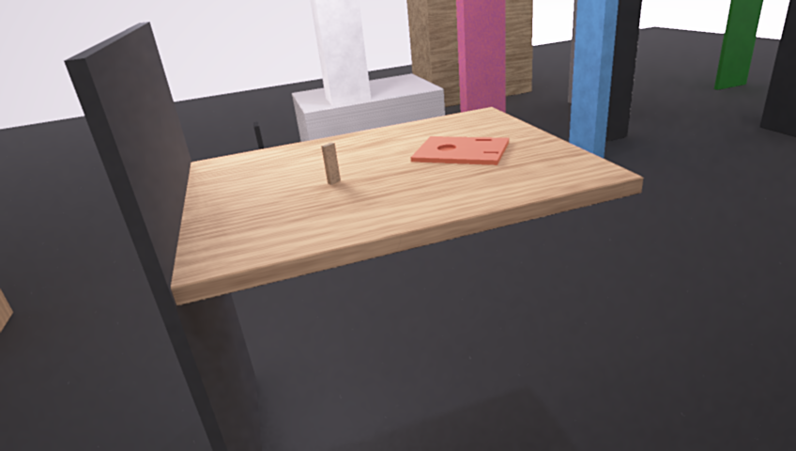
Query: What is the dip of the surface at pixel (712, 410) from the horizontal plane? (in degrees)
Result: 0
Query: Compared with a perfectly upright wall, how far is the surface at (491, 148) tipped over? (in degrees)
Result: 90
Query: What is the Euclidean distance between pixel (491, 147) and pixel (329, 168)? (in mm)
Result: 320
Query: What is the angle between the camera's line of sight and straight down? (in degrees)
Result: 63
